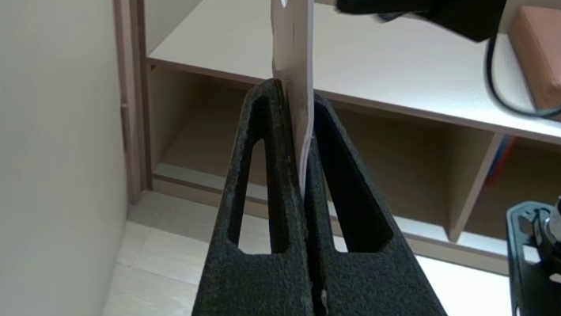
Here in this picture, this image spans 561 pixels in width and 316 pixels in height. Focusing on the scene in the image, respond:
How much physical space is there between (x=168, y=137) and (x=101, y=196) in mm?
382

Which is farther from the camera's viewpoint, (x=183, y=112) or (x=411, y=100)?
(x=183, y=112)

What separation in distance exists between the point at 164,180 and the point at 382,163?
0.60m

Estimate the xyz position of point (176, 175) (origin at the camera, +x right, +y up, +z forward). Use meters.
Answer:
(-0.275, -0.044, 1.354)

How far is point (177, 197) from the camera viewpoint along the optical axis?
137.9 centimetres

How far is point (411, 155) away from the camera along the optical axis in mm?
1516

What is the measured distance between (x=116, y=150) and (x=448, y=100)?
739 mm

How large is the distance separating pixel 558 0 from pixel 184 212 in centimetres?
111.2

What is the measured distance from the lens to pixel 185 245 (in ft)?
4.20

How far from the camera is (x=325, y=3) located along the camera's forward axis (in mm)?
1472

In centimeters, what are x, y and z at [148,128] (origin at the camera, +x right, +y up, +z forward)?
(-32.3, 7.2, 124.5)

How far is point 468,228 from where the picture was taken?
1.33 metres

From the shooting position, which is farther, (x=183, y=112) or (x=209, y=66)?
(x=183, y=112)

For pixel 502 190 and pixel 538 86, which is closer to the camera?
pixel 538 86

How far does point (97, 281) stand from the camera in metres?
1.04

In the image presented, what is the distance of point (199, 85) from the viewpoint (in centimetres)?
151.8

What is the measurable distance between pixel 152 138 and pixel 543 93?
88.8 centimetres

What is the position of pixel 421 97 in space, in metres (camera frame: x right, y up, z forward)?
(0.308, 0.136, 1.164)

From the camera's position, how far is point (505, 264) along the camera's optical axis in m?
1.30

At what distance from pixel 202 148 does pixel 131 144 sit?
0.26m

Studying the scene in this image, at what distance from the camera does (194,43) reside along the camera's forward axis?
1222mm
